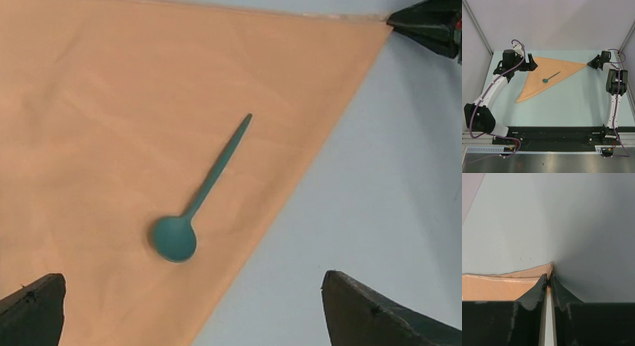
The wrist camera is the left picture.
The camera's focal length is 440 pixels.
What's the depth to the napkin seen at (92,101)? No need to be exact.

39 cm

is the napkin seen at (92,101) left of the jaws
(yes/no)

Yes

